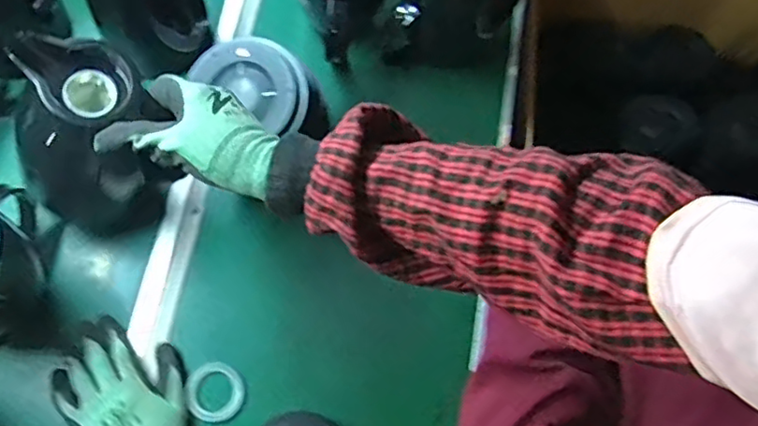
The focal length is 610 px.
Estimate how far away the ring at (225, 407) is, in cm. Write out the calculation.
Edges: (217, 361), (217, 425)
True size: about 6.6 cm
Size in the image = 425 - 361 = 64 px
Depth = focal length * true size / size in the image = 610 * 6.6 / 64 = 62.9 cm
